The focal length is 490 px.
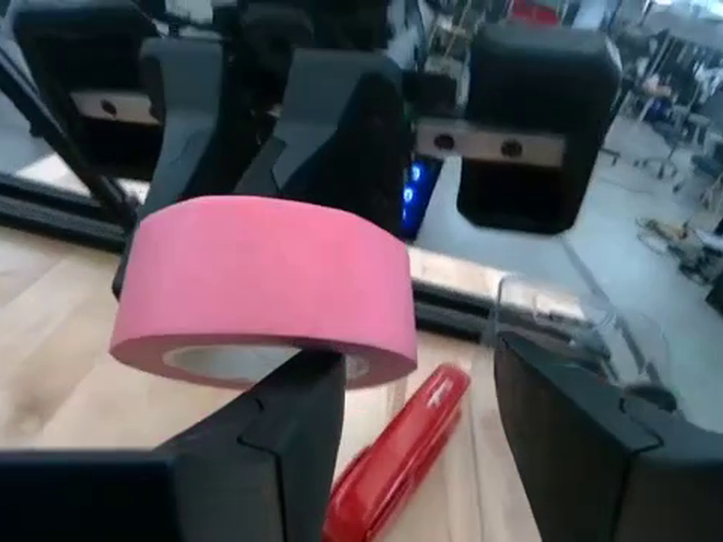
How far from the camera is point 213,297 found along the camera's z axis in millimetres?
80

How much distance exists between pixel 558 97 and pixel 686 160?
5008 millimetres

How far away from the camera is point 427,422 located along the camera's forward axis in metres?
0.34

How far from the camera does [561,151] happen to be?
0.505 feet

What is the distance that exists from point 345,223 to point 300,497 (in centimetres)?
4.7

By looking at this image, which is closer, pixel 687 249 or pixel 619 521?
pixel 619 521

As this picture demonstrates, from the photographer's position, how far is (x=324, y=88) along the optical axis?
129 mm

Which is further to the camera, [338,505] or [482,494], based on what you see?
[482,494]

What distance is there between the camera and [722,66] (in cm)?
382.9

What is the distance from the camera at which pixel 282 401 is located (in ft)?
0.23

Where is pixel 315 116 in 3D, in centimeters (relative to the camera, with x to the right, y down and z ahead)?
(-1.2, -4.0, 12.7)

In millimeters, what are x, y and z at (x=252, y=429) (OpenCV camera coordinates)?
(-14, 20, 63)

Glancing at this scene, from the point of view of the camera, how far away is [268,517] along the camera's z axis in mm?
56

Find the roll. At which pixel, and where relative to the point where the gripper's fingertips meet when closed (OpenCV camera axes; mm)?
(262,286), offset (-31, -15, -28)

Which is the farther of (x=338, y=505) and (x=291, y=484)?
(x=338, y=505)

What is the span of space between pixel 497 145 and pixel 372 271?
8.8 centimetres

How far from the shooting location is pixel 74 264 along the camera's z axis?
0.47m

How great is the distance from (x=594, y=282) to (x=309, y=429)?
301.9 cm
